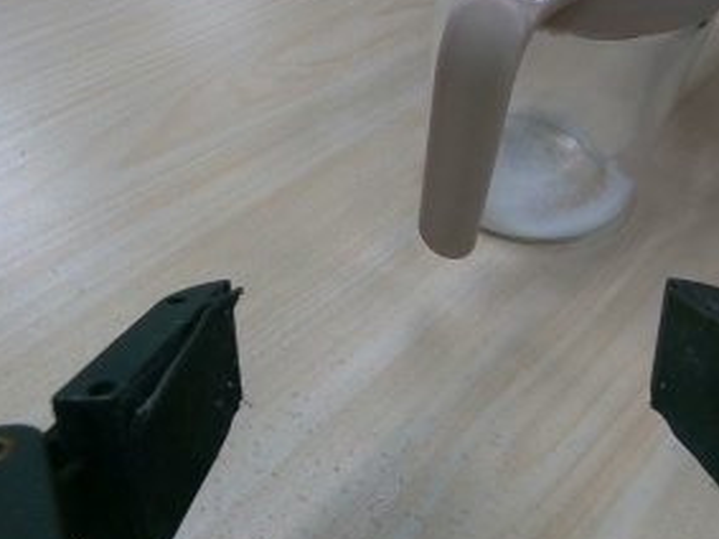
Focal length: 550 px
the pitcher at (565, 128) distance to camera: 152 millimetres
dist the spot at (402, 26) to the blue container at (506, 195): not in frame
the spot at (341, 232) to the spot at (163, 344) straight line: 119 millimetres
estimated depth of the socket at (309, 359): not found
